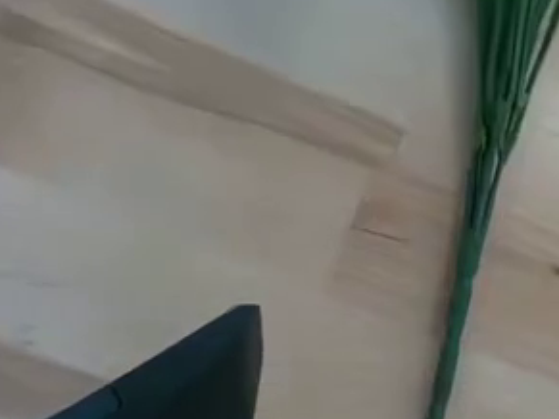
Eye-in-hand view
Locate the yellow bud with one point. Not in this picture.
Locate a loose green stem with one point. 461,306
